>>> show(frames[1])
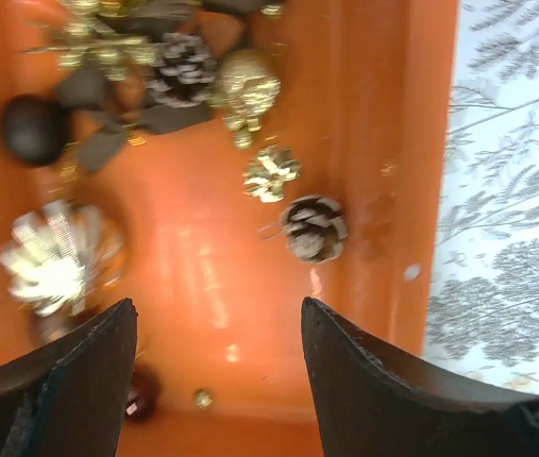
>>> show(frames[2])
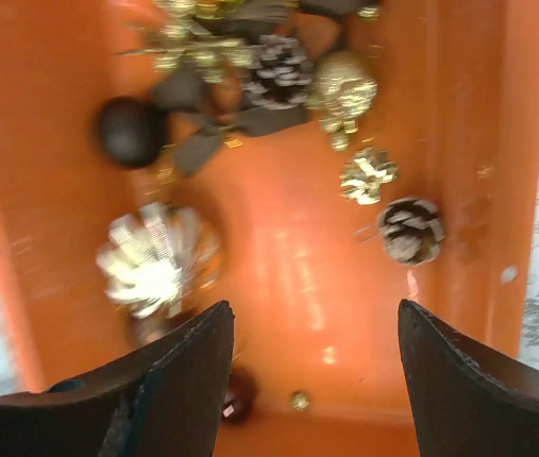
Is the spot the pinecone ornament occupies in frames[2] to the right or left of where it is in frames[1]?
right
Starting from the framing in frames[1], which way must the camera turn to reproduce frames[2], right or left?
left
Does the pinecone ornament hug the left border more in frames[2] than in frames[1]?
no
